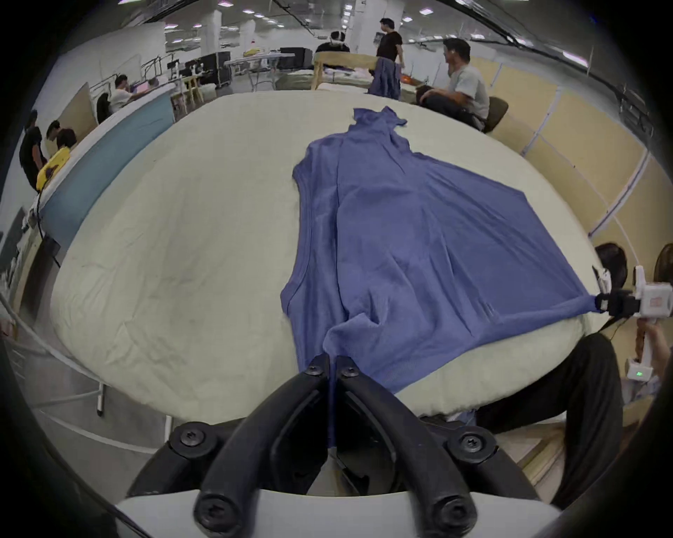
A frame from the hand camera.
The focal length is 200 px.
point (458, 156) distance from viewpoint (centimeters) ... 40.5
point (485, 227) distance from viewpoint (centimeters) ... 25.1
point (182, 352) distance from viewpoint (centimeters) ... 13.3
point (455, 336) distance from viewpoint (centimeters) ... 16.3
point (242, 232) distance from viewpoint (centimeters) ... 20.5
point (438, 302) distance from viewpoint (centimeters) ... 17.7
